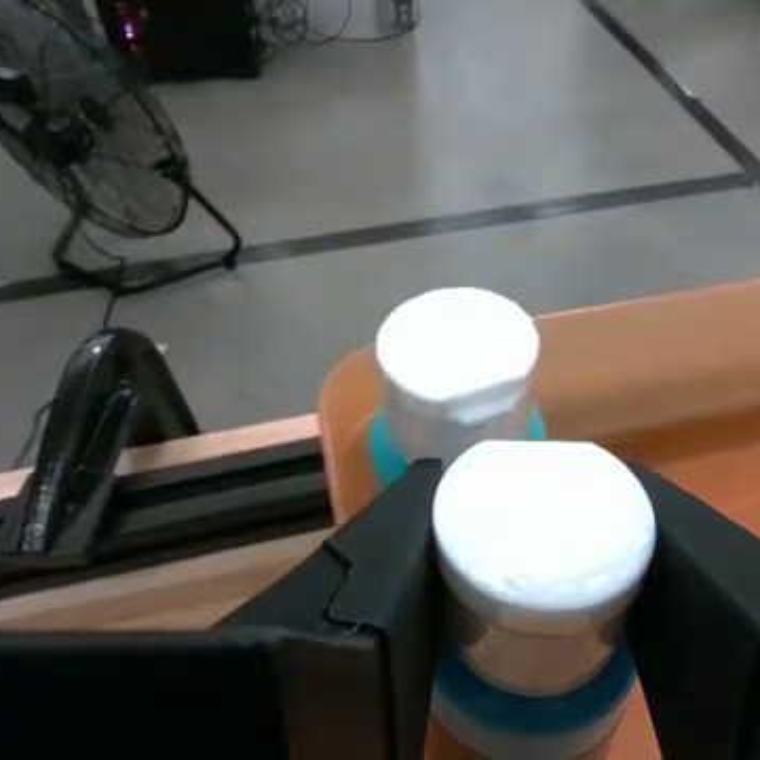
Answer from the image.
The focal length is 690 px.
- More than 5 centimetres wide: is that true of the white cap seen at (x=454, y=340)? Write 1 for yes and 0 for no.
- 0
